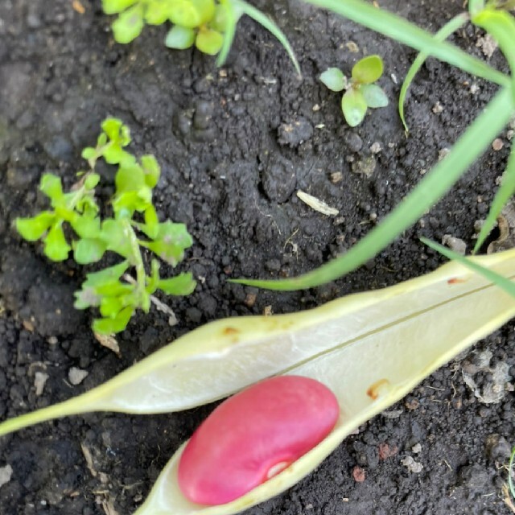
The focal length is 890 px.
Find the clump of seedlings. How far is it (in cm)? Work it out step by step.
Pixel: (111, 232)
Edges: (101, 125), (133, 313)
Size in the image = √((133 - 101)² + (313 - 125)²) = 191 px
Real size ≈ 2.5 cm
Distance from the camera = focal length × real size / size in the image = 890 × 2.5 / 191 = 11.6 cm
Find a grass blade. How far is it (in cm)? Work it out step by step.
Pixel: (410, 202)
Edges: (270, 289), (512, 113)
Size in the image = √((512 - 270)² + (289 - 113)²) = 299 px
Real size ≈ 3.2 cm
Distance from the camera = focal length × real size / size in the image = 890 × 3.2 / 299 = 9.5 cm
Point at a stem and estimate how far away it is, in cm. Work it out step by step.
Pixel: (137, 264)
Edges: (126, 218), (146, 311)
Size in the image = √((146 - 126)² + (311 - 218)²) = 95 px
Real size ≈ 1.2 cm
Distance from the camera = focal length × real size / size in the image = 890 × 1.2 / 95 = 11.2 cm
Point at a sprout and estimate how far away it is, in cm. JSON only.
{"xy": [358, 88], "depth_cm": 12.7}
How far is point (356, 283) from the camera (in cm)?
13.2
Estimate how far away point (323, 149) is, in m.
0.129
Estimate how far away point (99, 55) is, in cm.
12.1
